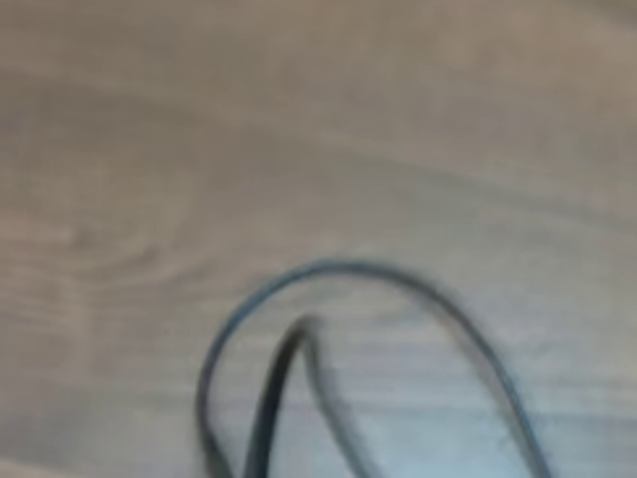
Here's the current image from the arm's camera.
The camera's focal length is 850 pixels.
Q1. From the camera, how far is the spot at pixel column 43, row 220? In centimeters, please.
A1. Approximately 47.3 cm.

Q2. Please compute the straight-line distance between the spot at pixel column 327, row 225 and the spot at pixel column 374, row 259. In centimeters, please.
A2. I get 3.2 cm.

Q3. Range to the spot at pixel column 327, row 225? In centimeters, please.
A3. About 48.2 cm from the camera.

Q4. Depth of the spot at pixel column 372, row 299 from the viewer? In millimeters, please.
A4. It's 464 mm away.

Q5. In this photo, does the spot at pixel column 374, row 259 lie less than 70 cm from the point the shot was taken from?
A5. yes

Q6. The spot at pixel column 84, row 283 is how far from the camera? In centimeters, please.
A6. It's roughly 45.9 cm from the lens.

